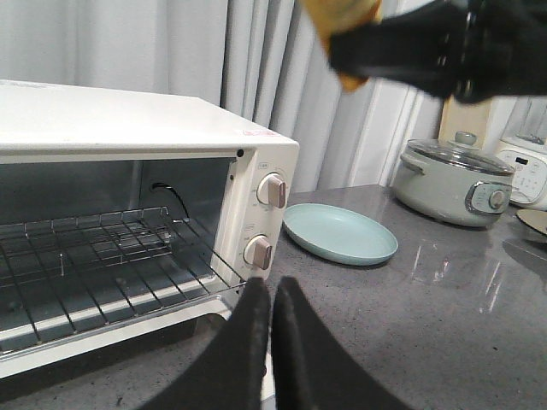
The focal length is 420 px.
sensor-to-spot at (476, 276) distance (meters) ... 0.679
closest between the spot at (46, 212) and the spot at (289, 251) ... spot at (46, 212)
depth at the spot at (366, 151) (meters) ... 1.028
